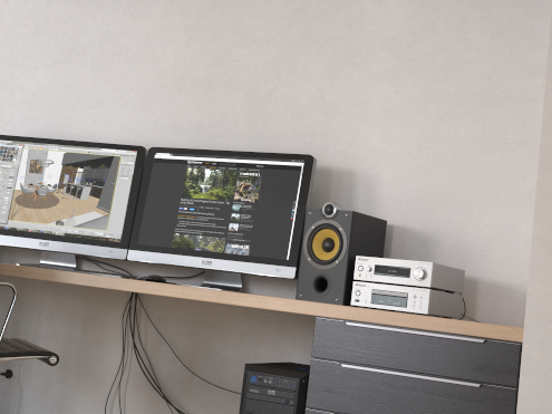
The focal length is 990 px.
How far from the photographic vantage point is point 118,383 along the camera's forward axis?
3.94m

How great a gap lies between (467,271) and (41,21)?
2.14m

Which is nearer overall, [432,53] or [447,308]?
[447,308]

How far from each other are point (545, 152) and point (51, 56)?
7.42 feet

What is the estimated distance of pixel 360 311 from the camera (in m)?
3.04

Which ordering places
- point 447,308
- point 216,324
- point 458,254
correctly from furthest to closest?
point 216,324 > point 458,254 > point 447,308

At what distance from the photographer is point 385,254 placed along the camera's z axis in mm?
3652

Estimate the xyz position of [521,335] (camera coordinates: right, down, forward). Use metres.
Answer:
(0.70, 0.37, 2.88)

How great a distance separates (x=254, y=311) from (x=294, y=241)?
0.38 m

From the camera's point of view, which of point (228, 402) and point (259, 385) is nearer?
point (259, 385)

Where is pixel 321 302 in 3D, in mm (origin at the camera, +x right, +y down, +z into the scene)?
(141, 297, 3090)

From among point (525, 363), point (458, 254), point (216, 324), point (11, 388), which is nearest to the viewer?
point (525, 363)

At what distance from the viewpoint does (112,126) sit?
4.11 meters

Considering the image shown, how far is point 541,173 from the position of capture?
115 inches

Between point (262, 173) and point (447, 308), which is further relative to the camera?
point (262, 173)

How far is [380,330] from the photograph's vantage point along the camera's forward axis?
3018 mm

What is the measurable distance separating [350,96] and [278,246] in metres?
0.65

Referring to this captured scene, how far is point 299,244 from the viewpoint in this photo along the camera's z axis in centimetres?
356

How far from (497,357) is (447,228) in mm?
782

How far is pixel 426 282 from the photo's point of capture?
3.23m

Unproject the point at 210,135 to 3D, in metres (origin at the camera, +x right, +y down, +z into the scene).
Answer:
(-0.26, -0.29, 3.95)

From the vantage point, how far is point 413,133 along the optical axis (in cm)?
368

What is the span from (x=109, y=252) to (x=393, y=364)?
136 centimetres
